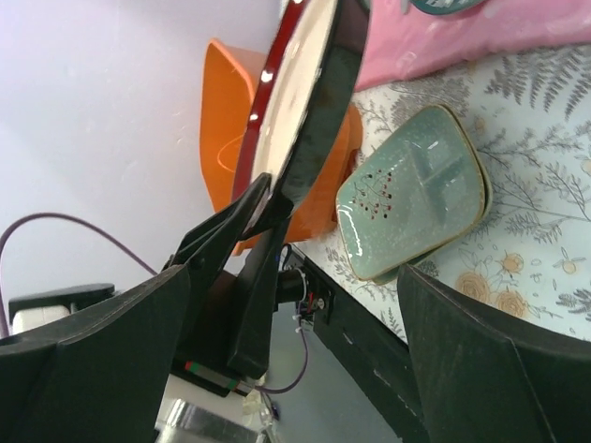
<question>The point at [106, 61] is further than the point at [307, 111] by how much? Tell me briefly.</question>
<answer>by 57.5 cm</answer>
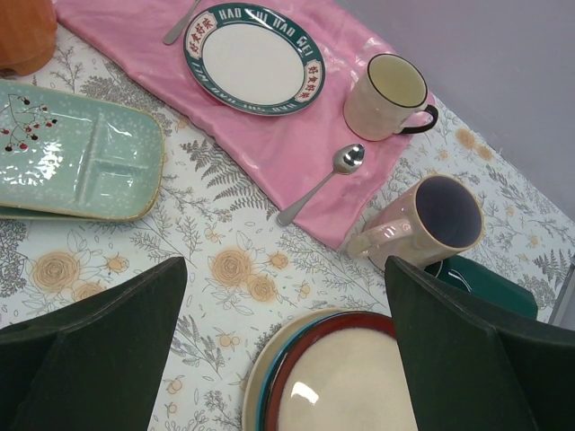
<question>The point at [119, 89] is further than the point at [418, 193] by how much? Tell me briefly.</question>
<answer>by 6.2 cm</answer>
